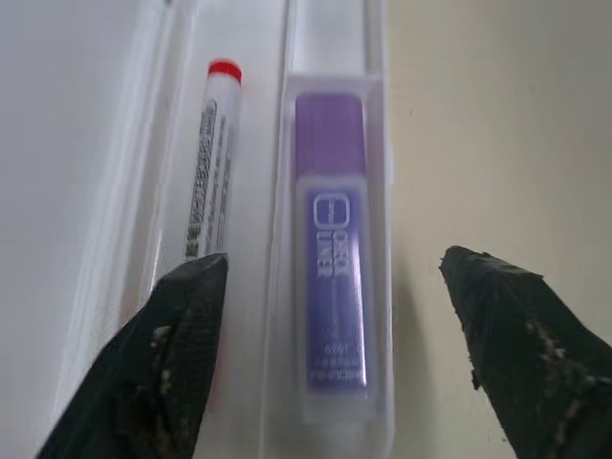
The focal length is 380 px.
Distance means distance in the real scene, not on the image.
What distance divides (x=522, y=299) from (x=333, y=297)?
0.052 metres

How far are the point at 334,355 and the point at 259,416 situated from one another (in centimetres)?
3.4

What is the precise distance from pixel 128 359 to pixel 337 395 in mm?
62

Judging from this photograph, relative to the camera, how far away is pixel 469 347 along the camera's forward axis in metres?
0.092

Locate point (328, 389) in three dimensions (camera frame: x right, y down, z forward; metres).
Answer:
(0.006, 0.043, 0.104)

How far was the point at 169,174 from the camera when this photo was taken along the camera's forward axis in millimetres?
138

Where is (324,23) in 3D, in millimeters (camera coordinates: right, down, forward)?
(8, -89, 160)

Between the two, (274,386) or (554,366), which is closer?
(554,366)

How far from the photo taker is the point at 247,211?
0.136 metres

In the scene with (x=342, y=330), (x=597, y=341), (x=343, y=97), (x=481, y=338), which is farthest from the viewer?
(x=343, y=97)

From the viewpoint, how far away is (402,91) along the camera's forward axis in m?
0.153

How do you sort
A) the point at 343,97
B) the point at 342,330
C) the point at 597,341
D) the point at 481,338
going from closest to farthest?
the point at 597,341
the point at 481,338
the point at 342,330
the point at 343,97

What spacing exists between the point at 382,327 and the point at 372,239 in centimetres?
3.0

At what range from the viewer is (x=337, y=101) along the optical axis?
0.134 metres

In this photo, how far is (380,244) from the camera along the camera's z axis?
13.2 cm

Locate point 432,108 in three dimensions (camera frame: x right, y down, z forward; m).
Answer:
(0.051, -0.050, 0.151)

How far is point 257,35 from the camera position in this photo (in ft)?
0.516

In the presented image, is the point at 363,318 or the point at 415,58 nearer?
the point at 363,318

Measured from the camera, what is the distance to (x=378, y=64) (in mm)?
156

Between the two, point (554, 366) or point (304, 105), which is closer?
point (554, 366)

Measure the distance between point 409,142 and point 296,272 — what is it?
70mm

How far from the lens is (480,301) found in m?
0.084

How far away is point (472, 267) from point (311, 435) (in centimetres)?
7.0
